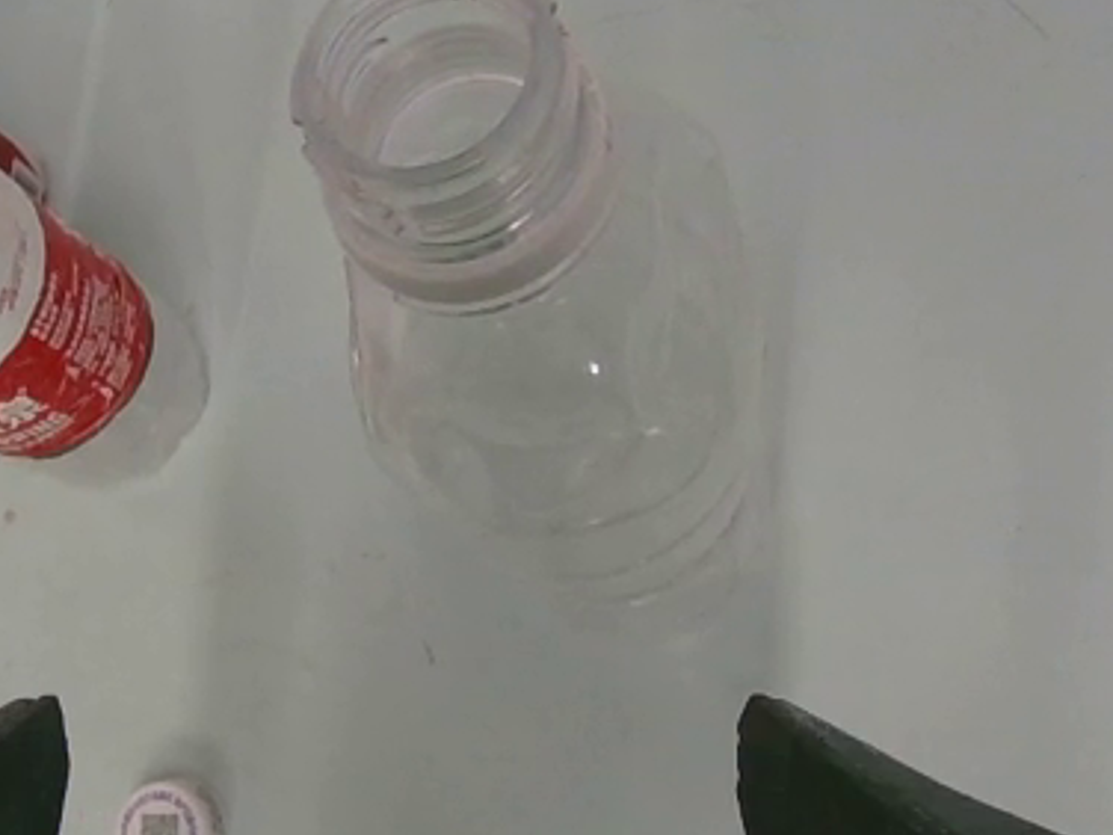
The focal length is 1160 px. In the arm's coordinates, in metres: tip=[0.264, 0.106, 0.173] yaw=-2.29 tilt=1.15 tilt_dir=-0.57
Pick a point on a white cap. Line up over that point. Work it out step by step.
White cap: pixel (167, 824)
Spot straight below the gripper: (598, 794)
Offset right in the picture ≈ -0.117 m
Offset up in the picture ≈ -0.006 m
Picture right, in the arm's axes = (cos(yaw), sin(yaw)) = (cos(-2.29), sin(-2.29)) = (-0.659, -0.752)
Picture up, in the arm's axes = (-sin(yaw), cos(yaw)) = (0.752, -0.659)
Move = offset right * picture right + offset up * picture up = -0.117 * (-0.659, -0.752) + (-0.006) * (0.752, -0.659) = (0.073, 0.092) m
Target = tip + move = (0.264, 0.106) + (0.073, 0.092) = (0.337, 0.198) m
Length of the move = sqrt(0.073^2 + 0.092^2) = 0.117 m
Lined up already (within 0.02 m)? 0.117 >= 0.02, so no
